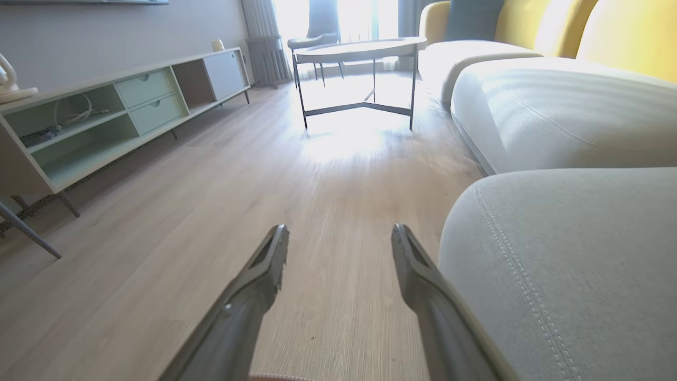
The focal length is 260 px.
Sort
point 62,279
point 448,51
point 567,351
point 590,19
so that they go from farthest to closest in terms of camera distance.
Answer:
point 448,51, point 590,19, point 62,279, point 567,351

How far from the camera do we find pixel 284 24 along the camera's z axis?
10.306ft

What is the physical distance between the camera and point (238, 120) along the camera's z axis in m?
2.096

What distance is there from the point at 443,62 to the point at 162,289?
1.802 meters

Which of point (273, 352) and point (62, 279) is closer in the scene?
point (273, 352)

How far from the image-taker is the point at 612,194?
326 millimetres

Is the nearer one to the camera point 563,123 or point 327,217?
point 563,123

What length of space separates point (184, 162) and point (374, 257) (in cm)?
132.1

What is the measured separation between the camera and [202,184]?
4.155 feet

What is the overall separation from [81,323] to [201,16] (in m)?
2.759

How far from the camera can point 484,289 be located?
33.1 cm

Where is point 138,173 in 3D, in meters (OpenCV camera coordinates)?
(-1.143, -0.086, 1.475)

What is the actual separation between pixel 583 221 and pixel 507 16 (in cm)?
233.5

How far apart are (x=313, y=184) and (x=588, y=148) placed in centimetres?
87.5

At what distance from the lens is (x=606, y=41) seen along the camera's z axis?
102.5 centimetres

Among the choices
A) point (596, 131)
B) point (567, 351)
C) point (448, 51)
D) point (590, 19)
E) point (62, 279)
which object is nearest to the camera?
point (567, 351)

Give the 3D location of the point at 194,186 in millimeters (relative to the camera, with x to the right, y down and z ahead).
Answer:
(-699, -11, 1269)

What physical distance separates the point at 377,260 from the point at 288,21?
10.971 feet

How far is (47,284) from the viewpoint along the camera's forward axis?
2.666 feet

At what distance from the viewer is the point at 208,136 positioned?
188.0 centimetres

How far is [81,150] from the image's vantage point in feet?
4.548

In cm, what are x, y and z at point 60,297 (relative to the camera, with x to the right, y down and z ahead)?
(-85.5, 33.7, 76.4)
